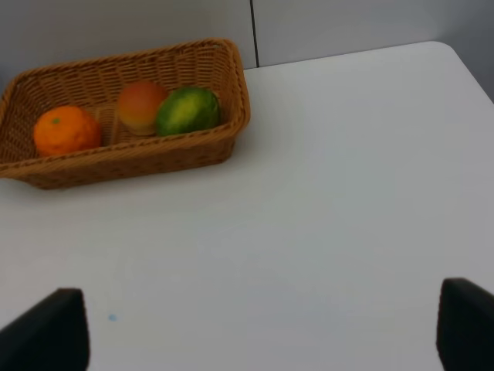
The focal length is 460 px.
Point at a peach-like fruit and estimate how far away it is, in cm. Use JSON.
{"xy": [140, 104], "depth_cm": 54.3}
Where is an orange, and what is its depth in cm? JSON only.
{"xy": [65, 129], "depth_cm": 50.6}
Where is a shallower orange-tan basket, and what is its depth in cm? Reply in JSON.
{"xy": [116, 158], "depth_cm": 47.6}
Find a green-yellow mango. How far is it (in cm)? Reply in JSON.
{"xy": [187, 111], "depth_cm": 50.2}
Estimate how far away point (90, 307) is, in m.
0.43
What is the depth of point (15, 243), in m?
0.50
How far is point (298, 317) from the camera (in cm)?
40.1
